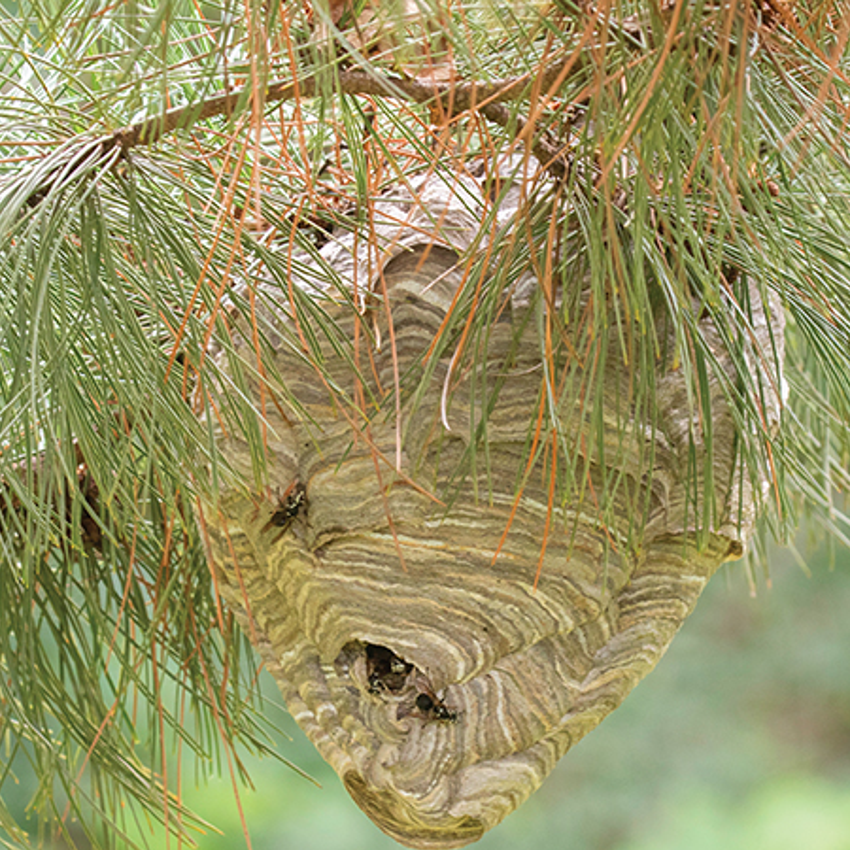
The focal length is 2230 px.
1. Measured side to side, is the nest outer envelope near x=459, y=531 larger than 40 centimeters? Write 1 for yes and 0 for no.
0
2. Say the depth of the nest outer envelope near x=459, y=531.
The depth is 83.4 centimeters.
